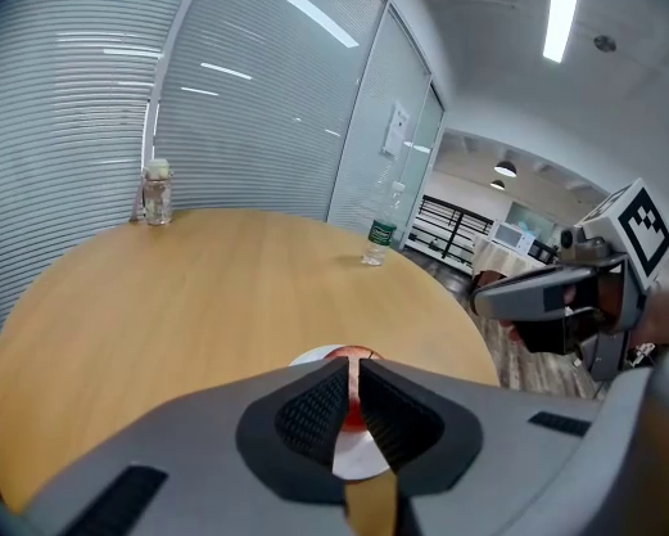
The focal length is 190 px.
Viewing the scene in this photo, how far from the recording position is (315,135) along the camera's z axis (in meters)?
0.994

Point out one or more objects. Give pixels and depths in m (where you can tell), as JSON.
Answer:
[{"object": "plate", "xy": [312, 355], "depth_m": 0.236}, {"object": "apple", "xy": [355, 356]}, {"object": "glass", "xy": [157, 192]}]

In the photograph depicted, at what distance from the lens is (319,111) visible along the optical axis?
3.009 feet

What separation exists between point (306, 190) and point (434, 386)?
48.27 inches

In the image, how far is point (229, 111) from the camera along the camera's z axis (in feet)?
2.024

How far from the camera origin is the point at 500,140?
1.935 metres

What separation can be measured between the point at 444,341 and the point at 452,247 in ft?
11.052

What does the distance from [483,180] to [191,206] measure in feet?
17.280

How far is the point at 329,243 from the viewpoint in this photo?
60.1cm

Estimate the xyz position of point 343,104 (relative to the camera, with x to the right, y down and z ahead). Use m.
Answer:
(0.035, -1.025, 1.008)

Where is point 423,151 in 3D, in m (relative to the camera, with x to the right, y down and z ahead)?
(1.190, -1.625, 2.267)

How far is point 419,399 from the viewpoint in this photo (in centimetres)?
6.0

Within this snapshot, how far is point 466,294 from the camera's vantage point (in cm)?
216.7

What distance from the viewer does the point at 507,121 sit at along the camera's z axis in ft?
5.867

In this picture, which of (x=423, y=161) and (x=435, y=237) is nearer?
(x=423, y=161)

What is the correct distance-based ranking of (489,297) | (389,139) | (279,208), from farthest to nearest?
(389,139), (279,208), (489,297)

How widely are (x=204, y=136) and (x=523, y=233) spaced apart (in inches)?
108.53

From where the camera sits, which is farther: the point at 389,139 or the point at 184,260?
the point at 389,139
